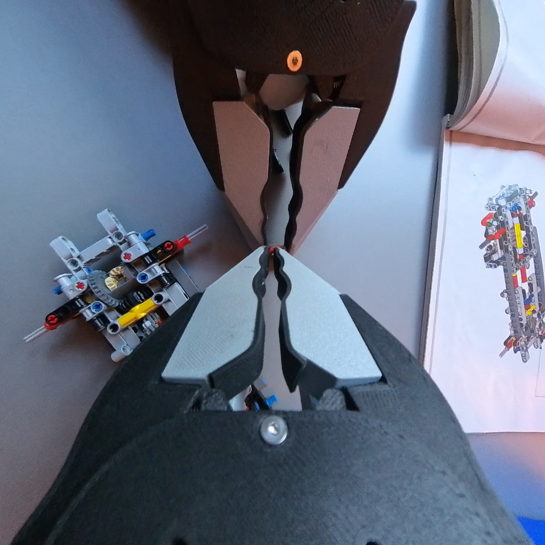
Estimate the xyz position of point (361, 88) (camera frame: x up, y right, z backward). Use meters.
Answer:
(0.079, 0.038, -0.099)

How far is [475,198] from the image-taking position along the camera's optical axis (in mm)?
194

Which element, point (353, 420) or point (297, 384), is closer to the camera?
point (353, 420)

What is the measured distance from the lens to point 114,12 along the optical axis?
0.16 metres

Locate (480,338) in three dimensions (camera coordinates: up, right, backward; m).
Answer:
(-0.058, 0.183, -0.201)

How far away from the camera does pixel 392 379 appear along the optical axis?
64 millimetres

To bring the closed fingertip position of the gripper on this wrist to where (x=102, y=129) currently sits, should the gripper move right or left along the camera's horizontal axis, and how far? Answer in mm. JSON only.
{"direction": "left", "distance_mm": 119}

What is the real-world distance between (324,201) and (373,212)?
0.08 metres

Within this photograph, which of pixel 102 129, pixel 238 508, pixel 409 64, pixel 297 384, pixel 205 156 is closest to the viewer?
pixel 238 508

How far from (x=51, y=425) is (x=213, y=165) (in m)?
0.21

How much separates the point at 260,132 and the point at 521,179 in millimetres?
240

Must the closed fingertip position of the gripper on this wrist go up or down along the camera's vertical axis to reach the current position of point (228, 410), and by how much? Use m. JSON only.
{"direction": "down", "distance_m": 0.048}

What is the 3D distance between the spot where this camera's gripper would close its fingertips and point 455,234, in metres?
0.16

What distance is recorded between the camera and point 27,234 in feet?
0.52

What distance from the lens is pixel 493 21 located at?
15.4 centimetres

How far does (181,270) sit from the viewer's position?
16.3cm

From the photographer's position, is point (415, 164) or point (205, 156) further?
point (415, 164)

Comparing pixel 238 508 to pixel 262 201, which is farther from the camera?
pixel 262 201

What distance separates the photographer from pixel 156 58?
0.535ft

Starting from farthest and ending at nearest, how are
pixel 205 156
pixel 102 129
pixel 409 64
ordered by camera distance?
1. pixel 409 64
2. pixel 102 129
3. pixel 205 156

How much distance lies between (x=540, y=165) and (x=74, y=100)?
0.37 meters

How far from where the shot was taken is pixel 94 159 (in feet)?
0.53

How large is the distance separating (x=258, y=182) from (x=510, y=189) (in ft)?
0.75

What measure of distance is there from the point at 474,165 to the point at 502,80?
5.6 centimetres

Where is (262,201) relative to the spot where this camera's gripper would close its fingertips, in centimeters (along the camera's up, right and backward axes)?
(2.6, -0.5, 2.2)

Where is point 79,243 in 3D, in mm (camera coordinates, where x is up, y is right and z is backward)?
(20, -137, -162)

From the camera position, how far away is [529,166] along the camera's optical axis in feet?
0.65
